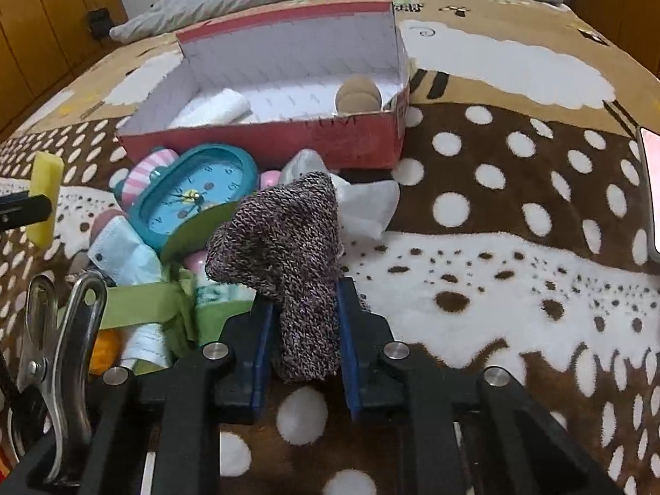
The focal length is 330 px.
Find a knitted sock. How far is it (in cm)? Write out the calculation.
Position in the image: (292, 256)
Opposite edges: (208, 276), (339, 276)
Size in the image = 339 - 208 = 131 px
True size ≈ 4.7 cm
Distance from the camera = focal length * true size / size in the image = 330 * 4.7 / 131 = 11.8 cm
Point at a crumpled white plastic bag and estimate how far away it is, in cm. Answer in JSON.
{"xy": [362, 196], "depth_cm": 19.0}
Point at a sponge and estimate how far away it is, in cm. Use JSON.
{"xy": [45, 192], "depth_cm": 18.0}
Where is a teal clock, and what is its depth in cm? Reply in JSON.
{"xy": [195, 196], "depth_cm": 24.2}
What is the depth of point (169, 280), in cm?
16.8
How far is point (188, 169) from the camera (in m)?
0.255
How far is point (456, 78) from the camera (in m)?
0.319
